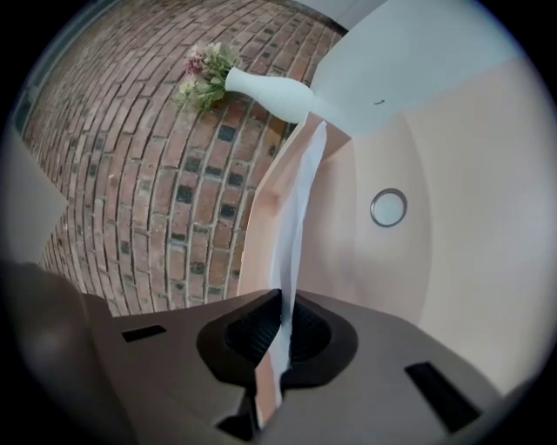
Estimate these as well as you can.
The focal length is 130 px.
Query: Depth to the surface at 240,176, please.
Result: Depth: 35.3 centimetres.
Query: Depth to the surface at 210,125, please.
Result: Depth: 29.4 centimetres.
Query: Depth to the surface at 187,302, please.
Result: Depth: 35.9 centimetres.
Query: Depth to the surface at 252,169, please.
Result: Depth: 36.0 centimetres.
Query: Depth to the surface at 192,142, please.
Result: Depth: 28.8 centimetres.
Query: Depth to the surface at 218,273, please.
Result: Depth: 38.0 centimetres.
